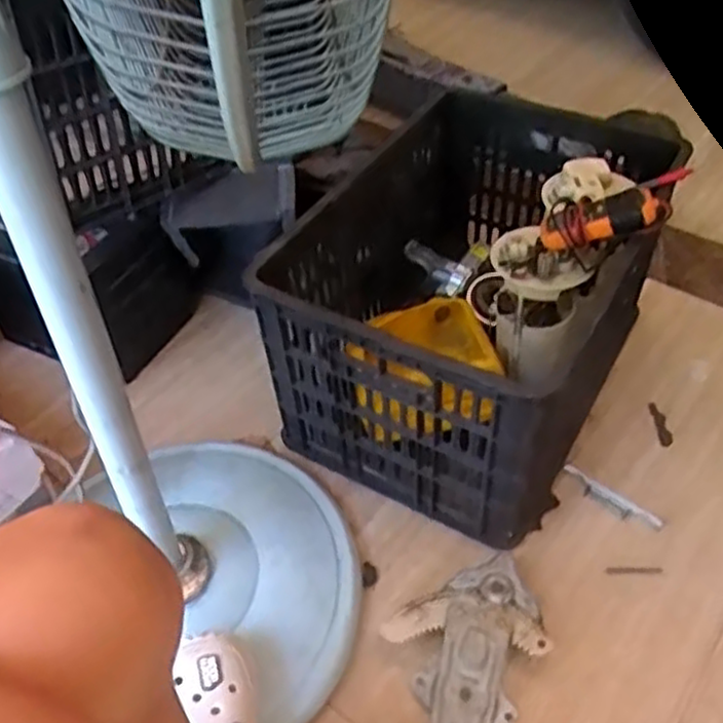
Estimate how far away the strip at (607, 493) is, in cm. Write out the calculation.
Opposite edges: (562, 469), (660, 529)
Physical span: about 13.5 cm
Apparent span = sqrt((660 - 562)^2 + (529 - 469)^2) = 115 px
Focal length: about 740 px
Depth = focal length * physical span / apparent span = 740 * 13.5 / 115 = 86.9 cm
